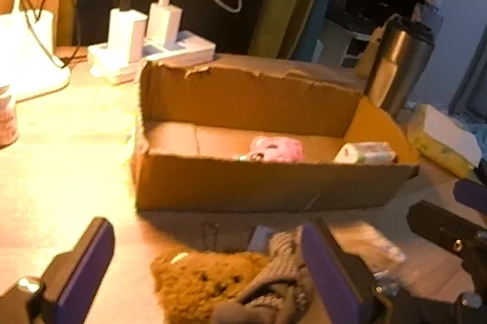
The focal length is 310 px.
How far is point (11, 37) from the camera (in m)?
0.292
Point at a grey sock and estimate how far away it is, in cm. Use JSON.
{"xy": [258, 317], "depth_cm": 13.1}
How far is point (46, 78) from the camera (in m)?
0.330
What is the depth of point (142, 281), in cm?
18.7
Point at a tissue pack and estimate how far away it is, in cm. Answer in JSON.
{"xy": [367, 152], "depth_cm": 27.0}
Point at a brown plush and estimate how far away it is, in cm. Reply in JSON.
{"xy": [201, 286], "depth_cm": 16.3}
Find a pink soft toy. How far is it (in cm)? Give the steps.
Position in the image: (276, 148)
Opposite edges: (250, 149), (302, 150)
Span in the image = sqrt((302 - 250)^2 + (150 - 149)^2) = 52 px
True span: about 5.0 cm
Distance from the camera = focal length * true span / span in the image = 310 * 5.0 / 52 = 29.8 cm
